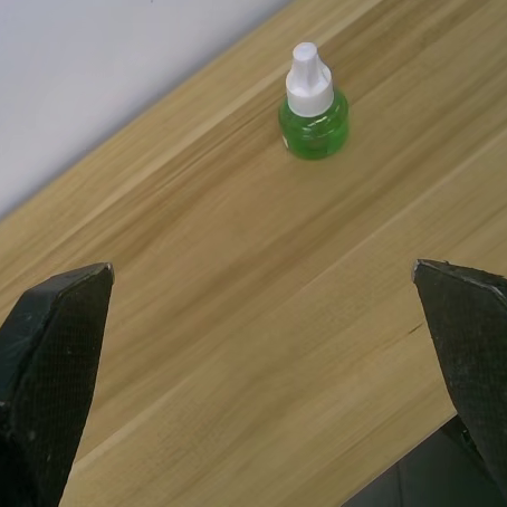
What's the real length of the white cap at <309, 82>, longest dimension? Reply in plain English. Around 4.0 centimetres long.
Can the hand, opened 1 centimetre, get around the white cap at <309, 82>? Nope
What's the depth to the white cap at <309, 82>? Reply in plain English. The white cap at <309, 82> sits about 23.4 centimetres away.
Determine the distance from the white cap at <309, 82> to the bottle at <314, 107>. Reply in plain English. 1.5 centimetres or so.
